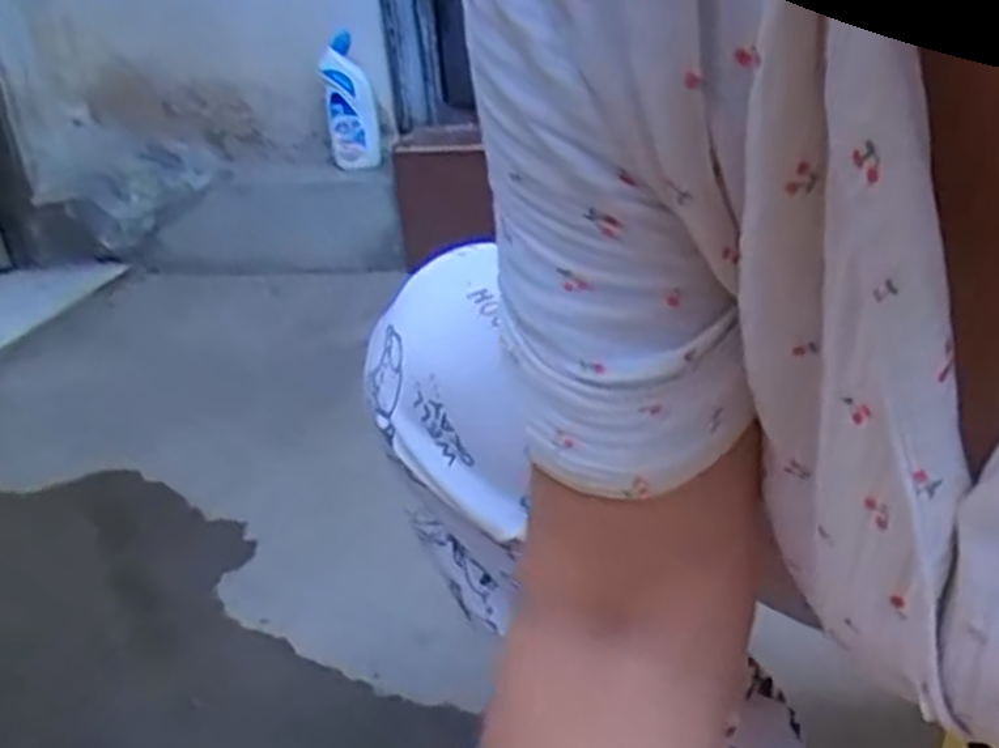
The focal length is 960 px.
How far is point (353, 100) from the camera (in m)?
1.556
